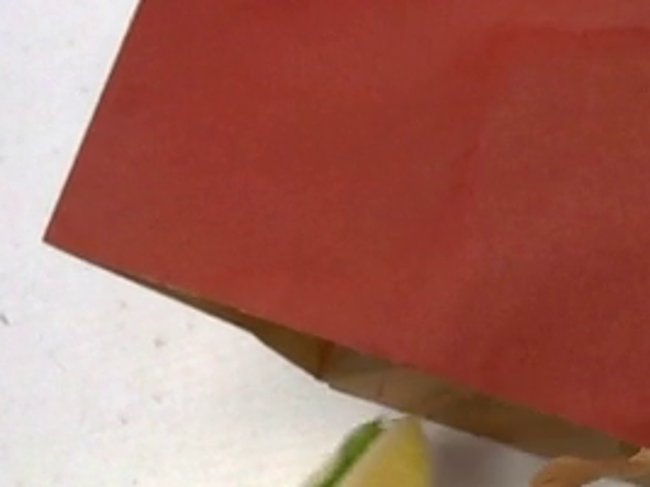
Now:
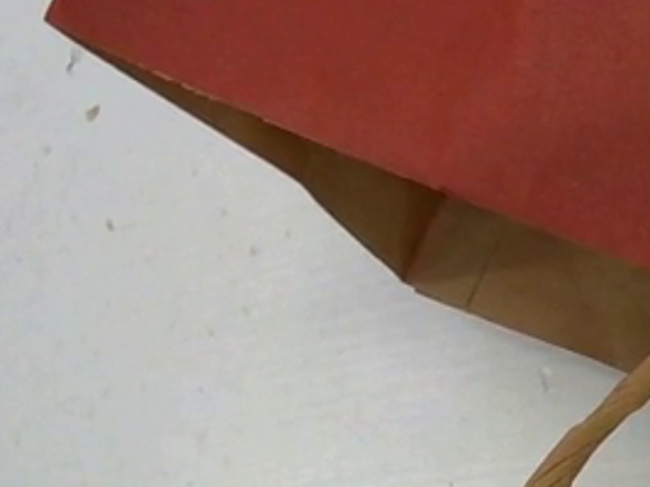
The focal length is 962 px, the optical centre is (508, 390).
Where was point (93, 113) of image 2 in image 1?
out of view
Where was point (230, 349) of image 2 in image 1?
[142, 436]
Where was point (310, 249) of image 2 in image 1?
[214, 339]
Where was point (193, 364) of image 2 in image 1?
[106, 451]
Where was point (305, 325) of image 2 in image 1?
[216, 410]
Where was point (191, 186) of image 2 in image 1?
[85, 280]
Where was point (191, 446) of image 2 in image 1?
out of view
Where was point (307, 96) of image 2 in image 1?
[271, 294]
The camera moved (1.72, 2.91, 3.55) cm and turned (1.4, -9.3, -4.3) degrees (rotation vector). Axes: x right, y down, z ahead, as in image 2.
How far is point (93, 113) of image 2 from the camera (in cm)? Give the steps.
Match in image 1: out of view, so can't triangulate
Depth ≈ 34.8 cm
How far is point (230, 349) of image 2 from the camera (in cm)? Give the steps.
Match in image 1: (142, 436)
Lens distortion: small
Corrected for the turn = (142, 436) rotated by (-1.4, 9.3, 4.3) degrees = (308, 436)
Disparity in y = 436 - 349 = 87 px
Pixels from centre = 436 - 390 = 46 px
Depth = (focal length * move down - pixels from centre * move ahead) / disparity = (962 * 2.91 - 46 * 3.55) / 87 = (2799.42 - 163.3) / 87 = 2636.12 / 87 = 30.3 cm
